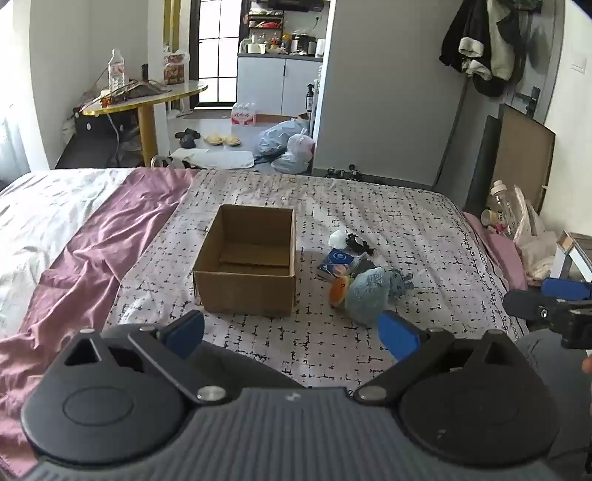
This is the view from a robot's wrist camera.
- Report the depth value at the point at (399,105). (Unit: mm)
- It's roughly 1500 millimetres from the lens.
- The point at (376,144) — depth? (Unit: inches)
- Roughly 67.0 inches from the viewpoint.
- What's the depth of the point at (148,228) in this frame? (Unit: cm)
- Roughly 62.9 centimetres from the viewpoint.
